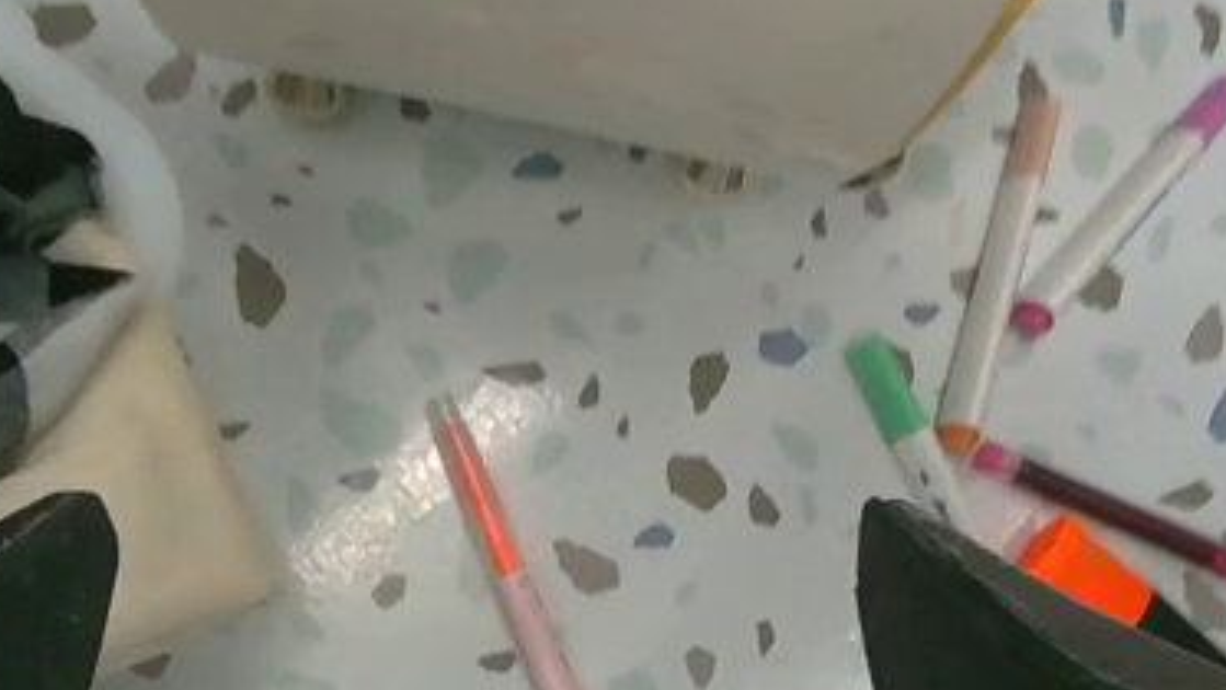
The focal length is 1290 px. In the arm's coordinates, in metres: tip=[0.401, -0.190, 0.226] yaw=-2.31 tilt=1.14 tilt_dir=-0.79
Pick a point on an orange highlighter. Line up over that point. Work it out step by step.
Orange highlighter: at (468, 471)
Going straight down, the gripper lands at: (433, 626)
Gap right in the picture ≈ 0.009 m
Gap up in the picture ≈ 0.042 m
Picture right, in the arm's axes = (cos(yaw), sin(yaw)) = (cos(-2.31), sin(-2.31)) = (-0.674, -0.739)
Picture up, in the arm's axes = (-sin(yaw), cos(yaw)) = (0.739, -0.674)
Move = gap right * picture right + gap up * picture up = 0.009 * (-0.674, -0.739) + 0.042 * (0.739, -0.674) = (0.025, -0.035) m
New position = tip + move = (0.401, -0.190) + (0.025, -0.035) = (0.426, -0.225) m
Length of the move = sqrt(0.025^2 + (-0.035)^2) = 0.043 m
Lined up to begin with (within 0.02 m)? 0.043 >= 0.02, so no
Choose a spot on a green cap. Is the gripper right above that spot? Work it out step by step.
Green cap: at (869, 356)
Going straight down, the gripper lands at: (433, 626)
Gap right in the picture ≈ 0.129 m
Gap up in the picture ≈ 0.078 m
Picture right, in the arm's axes = (cos(yaw), sin(yaw)) = (cos(-2.31), sin(-2.31)) = (-0.674, -0.739)
Picture up, in the arm's axes = (-sin(yaw), cos(yaw)) = (0.739, -0.674)
Move = gap right * picture right + gap up * picture up = 0.129 * (-0.674, -0.739) + 0.078 * (0.739, -0.674) = (-0.029, -0.148) m
New position = tip + move = (0.401, -0.190) + (-0.029, -0.148) = (0.372, -0.338) m
Length of the move = sqrt((-0.029)^2 + (-0.148)^2) = 0.151 m
Lined up (within 0.02 m)? 0.151 >= 0.02, so no
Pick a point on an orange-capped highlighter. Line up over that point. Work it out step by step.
Orange-capped highlighter: at (1066, 537)
Going straight down, the gripper lands at: (433, 626)
Gap right in the picture ≈ 0.181 m
Gap up in the picture ≈ 0.024 m
Picture right, in the arm's axes = (cos(yaw), sin(yaw)) = (cos(-2.31), sin(-2.31)) = (-0.674, -0.739)
Picture up, in the arm's axes = (-sin(yaw), cos(yaw)) = (0.739, -0.674)
Move = gap right * picture right + gap up * picture up = 0.181 * (-0.674, -0.739) + 0.024 * (0.739, -0.674) = (-0.104, -0.150) m
New position = tip + move = (0.401, -0.190) + (-0.104, -0.150) = (0.297, -0.340) m
Length of the move = sqrt((-0.104)^2 + (-0.150)^2) = 0.183 m
Lined up to begin with (within 0.02 m)? 0.183 >= 0.02, so no
